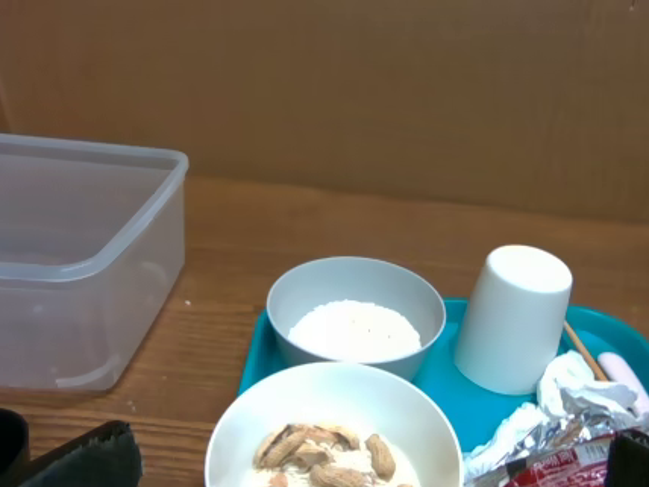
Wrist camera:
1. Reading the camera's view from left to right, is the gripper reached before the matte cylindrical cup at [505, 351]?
yes
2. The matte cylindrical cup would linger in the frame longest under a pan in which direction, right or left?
right
